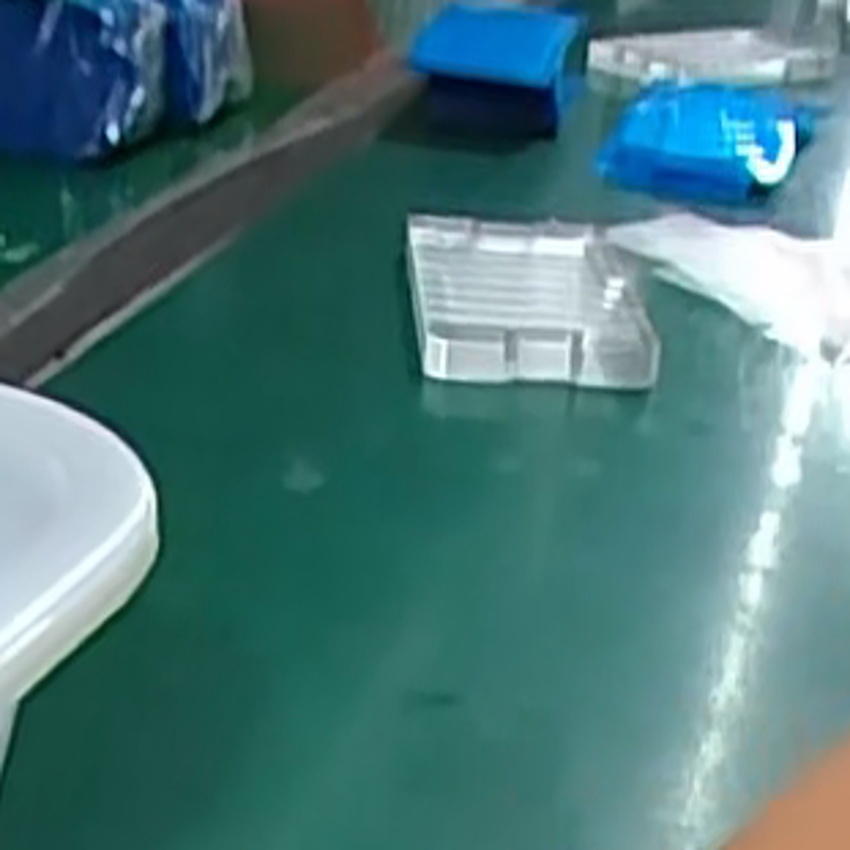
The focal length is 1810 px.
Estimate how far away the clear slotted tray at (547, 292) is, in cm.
57.0
